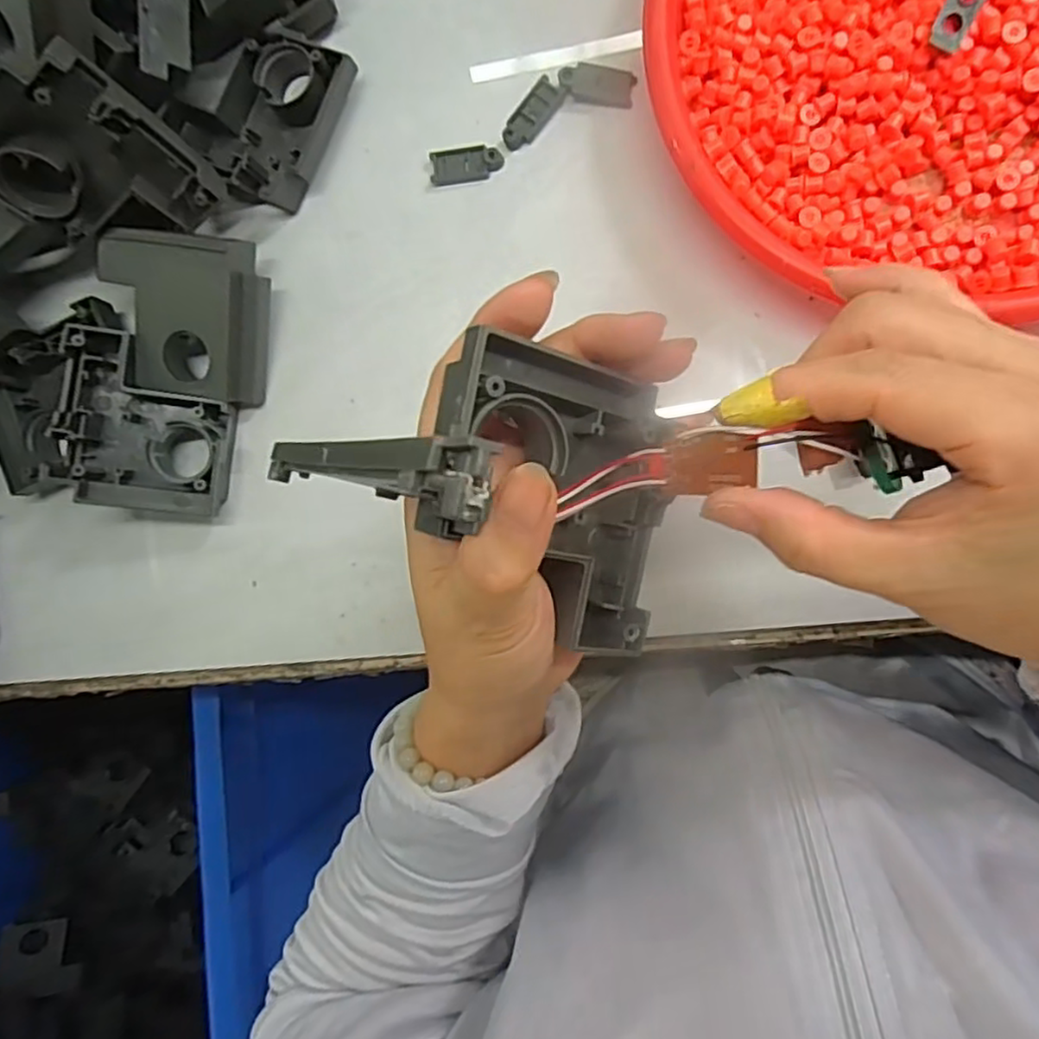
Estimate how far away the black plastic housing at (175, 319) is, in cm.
32.6
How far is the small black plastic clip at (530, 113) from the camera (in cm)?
32.0
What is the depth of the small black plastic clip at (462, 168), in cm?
32.6
